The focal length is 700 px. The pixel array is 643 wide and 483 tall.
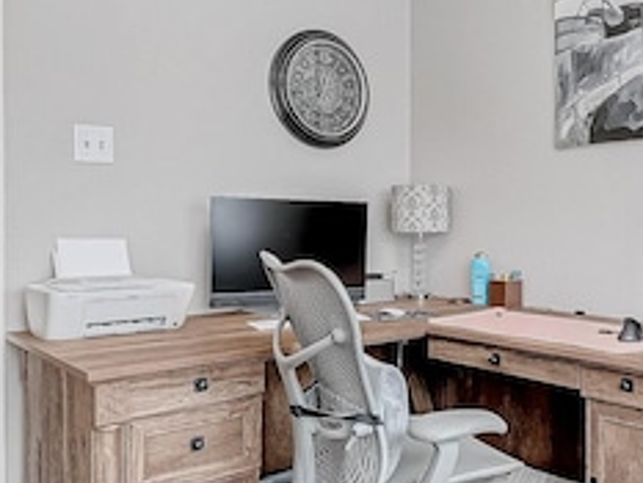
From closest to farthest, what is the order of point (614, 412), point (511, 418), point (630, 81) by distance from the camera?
point (614, 412) → point (630, 81) → point (511, 418)

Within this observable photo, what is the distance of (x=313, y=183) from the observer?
3156 mm

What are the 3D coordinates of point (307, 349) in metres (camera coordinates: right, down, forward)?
(-0.02, 0.26, 1.74)

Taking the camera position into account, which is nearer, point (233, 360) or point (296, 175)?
point (233, 360)

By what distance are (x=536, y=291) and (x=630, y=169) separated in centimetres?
65

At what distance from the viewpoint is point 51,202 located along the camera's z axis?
8.35 feet

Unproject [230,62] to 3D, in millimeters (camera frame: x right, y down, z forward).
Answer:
(-336, -730, 2905)

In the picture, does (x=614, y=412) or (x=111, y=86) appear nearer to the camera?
(x=614, y=412)

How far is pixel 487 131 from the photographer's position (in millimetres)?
2999

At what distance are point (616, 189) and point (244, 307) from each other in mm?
1472

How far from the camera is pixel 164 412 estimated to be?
196 centimetres

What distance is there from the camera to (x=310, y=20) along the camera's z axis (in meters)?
3.12

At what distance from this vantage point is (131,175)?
269 cm

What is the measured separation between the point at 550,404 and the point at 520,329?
0.57 meters

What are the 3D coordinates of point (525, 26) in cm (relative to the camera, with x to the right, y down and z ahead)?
(87, -91, 280)

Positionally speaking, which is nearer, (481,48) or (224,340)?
(224,340)

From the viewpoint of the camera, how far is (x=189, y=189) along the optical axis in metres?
2.82

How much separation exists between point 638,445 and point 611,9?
1571mm

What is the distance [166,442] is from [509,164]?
1.75 meters

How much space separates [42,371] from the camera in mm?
2261

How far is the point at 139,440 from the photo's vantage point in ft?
6.33

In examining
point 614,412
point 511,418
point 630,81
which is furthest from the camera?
point 511,418

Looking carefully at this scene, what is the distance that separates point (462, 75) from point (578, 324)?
1326 mm
